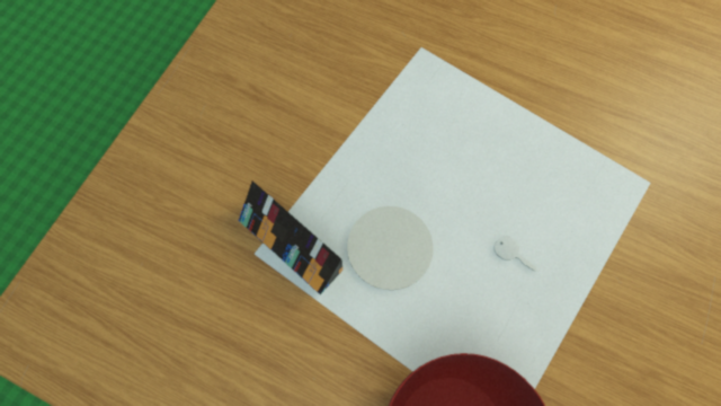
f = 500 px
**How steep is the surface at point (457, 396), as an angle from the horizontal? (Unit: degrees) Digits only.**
0

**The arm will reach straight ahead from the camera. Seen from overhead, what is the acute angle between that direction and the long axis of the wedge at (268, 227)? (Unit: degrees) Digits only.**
50

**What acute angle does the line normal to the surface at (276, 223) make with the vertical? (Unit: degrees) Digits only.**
56

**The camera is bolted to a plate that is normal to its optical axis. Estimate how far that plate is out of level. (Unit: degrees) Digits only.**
20

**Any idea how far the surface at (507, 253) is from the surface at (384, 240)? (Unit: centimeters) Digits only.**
14.4

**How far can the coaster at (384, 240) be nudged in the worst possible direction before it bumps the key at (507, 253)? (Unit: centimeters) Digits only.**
7.2

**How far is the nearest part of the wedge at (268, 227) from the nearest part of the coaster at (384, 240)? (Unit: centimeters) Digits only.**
1.1

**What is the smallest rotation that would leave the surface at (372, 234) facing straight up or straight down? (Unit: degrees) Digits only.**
0

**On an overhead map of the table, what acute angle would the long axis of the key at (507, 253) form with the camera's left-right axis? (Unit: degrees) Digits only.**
40

